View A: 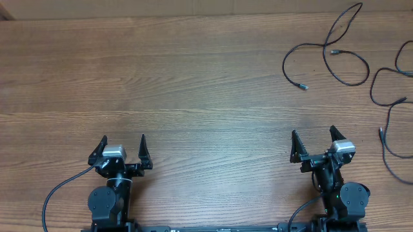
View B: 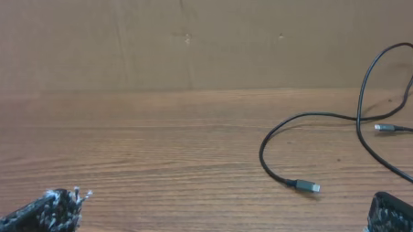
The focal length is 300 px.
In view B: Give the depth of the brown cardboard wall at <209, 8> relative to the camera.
The brown cardboard wall at <209, 8> is at a depth of 0.570 meters.

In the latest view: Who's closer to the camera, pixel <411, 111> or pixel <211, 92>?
Between pixel <411, 111> and pixel <211, 92>, the one more in the foreground is pixel <411, 111>.

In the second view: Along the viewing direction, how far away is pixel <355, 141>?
The z-distance from the camera to pixel <355, 141> is 0.425 meters.

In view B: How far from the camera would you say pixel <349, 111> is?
Seen from the camera, pixel <349, 111> lies at a depth of 0.501 meters.

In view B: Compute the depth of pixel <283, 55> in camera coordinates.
The distance between the lens and pixel <283, 55> is 0.583 meters.

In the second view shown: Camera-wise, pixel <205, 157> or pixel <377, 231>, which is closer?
Of pixel <205, 157> and pixel <377, 231>, the camera is closer to pixel <377, 231>.

